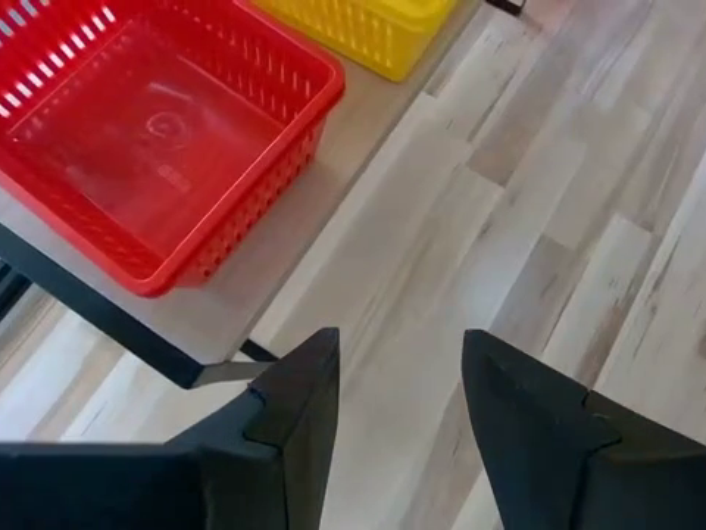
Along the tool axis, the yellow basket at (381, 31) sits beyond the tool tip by 15.4 centimetres.
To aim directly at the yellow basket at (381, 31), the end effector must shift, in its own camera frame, up.
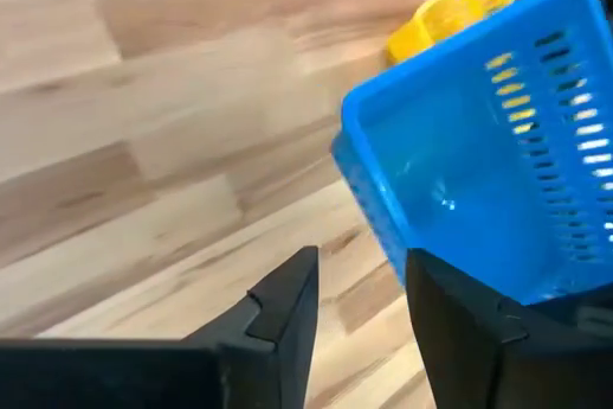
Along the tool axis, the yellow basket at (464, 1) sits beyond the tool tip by 30.0 centimetres.
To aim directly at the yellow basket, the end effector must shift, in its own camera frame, up.
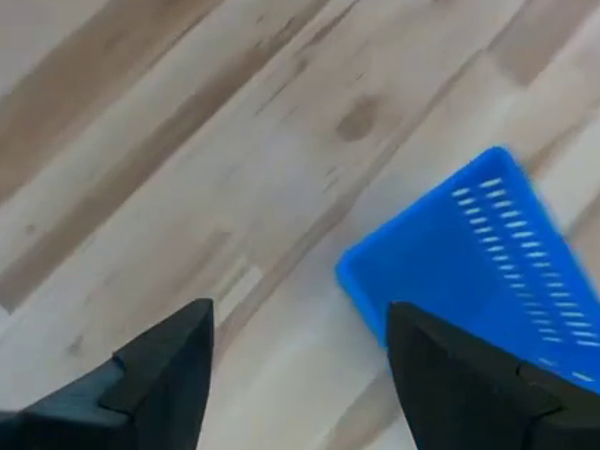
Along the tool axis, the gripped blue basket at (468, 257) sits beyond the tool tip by 18.3 centimetres.
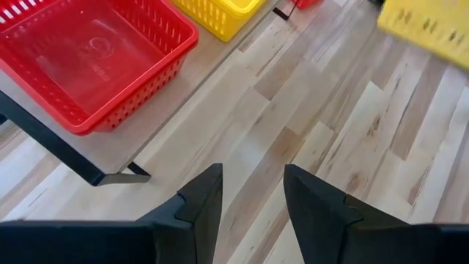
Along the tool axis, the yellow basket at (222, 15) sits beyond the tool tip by 14.8 centimetres.
